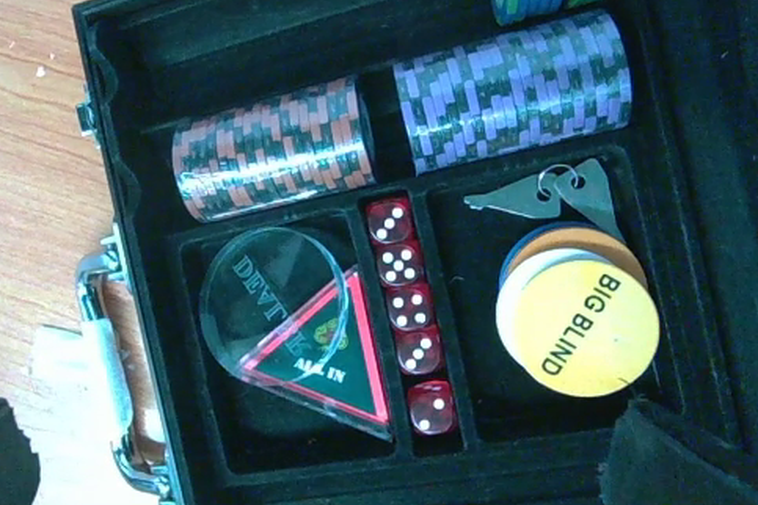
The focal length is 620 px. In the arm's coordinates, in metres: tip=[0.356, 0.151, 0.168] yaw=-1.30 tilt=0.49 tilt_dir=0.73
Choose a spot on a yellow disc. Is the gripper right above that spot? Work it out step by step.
Yellow disc: at (587, 323)
Spot straight below the gripper: (400, 302)
Gap right in the picture: about 0.063 m
Gap up in the picture: about -0.004 m
Picture right, in the arm's axes = (cos(yaw), sin(yaw)) = (cos(-1.30), sin(-1.30)) = (0.267, -0.964)
Picture up, in the arm's axes = (-sin(yaw), cos(yaw)) = (0.964, 0.267)
Move = gap right * picture right + gap up * picture up = 0.063 * (0.267, -0.964) + (-0.004) * (0.964, 0.267) = (0.013, -0.062) m
New position = tip + move = (0.356, 0.151) + (0.013, -0.062) = (0.369, 0.089) m
Length of the move = sqrt(0.013^2 + (-0.062)^2) = 0.063 m
Lined up (within 0.02 m)? 0.063 >= 0.02, so no
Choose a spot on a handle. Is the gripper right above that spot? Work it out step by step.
Handle: at (104, 265)
Spot straight below the gripper: (400, 302)
Gap right in the picture: about -0.124 m
Gap up in the picture: about 0.010 m
Picture right, in the arm's axes = (cos(yaw), sin(yaw)) = (cos(-1.30), sin(-1.30)) = (0.267, -0.964)
Picture up, in the arm's axes = (-sin(yaw), cos(yaw)) = (0.964, 0.267)
Move = gap right * picture right + gap up * picture up = -0.124 * (0.267, -0.964) + 0.010 * (0.964, 0.267) = (-0.023, 0.122) m
New position = tip + move = (0.356, 0.151) + (-0.023, 0.122) = (0.333, 0.273) m
Length of the move = sqrt((-0.023)^2 + 0.122^2) = 0.124 m
Lined up (within 0.02 m)? 0.124 >= 0.02, so no
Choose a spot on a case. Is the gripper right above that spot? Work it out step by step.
Case: at (292, 501)
Spot straight below the gripper: (400, 302)
Gap right in the picture: about -0.046 m
Gap up in the picture: about -0.087 m
Picture right, in the arm's axes = (cos(yaw), sin(yaw)) = (cos(-1.30), sin(-1.30)) = (0.267, -0.964)
Picture up, in the arm's axes = (-sin(yaw), cos(yaw)) = (0.964, 0.267)
Move = gap right * picture right + gap up * picture up = -0.046 * (0.267, -0.964) + (-0.087) * (0.964, 0.267) = (-0.096, 0.021) m
New position = tip + move = (0.356, 0.151) + (-0.096, 0.021) = (0.260, 0.172) m
Length of the move = sqrt((-0.096)^2 + 0.021^2) = 0.098 m
Lined up (within 0.02 m)? 0.098 >= 0.02, so no
